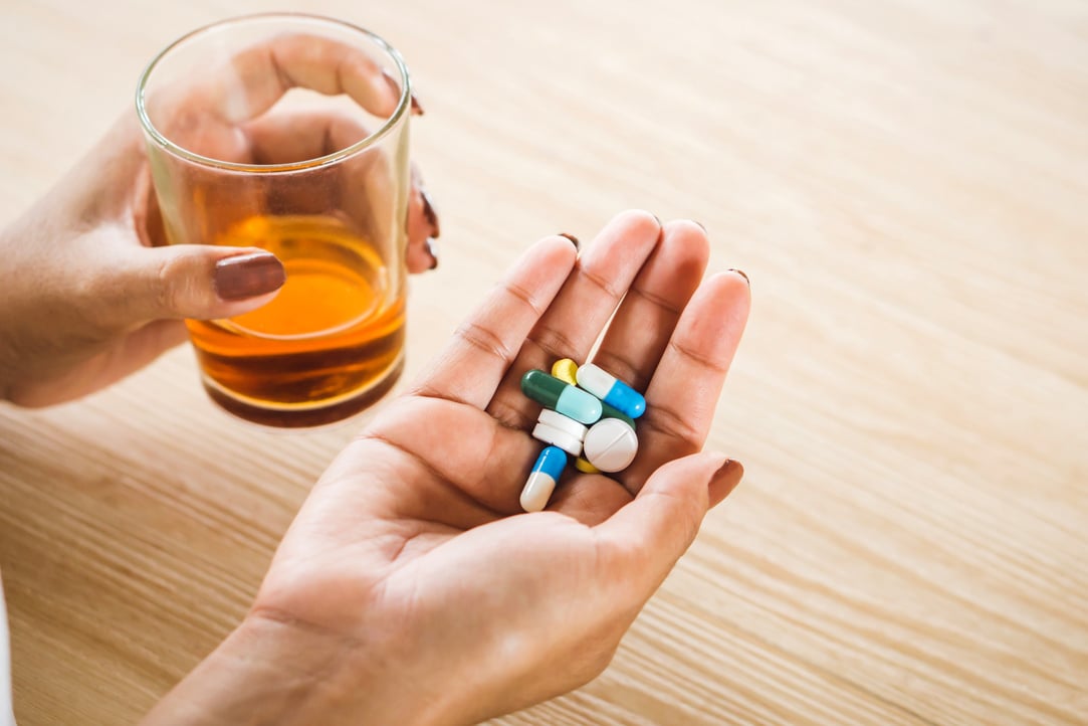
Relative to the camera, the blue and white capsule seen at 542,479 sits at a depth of 37 cm.
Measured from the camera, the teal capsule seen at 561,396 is 38 cm away.
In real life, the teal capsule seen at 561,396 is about 2 cm long.
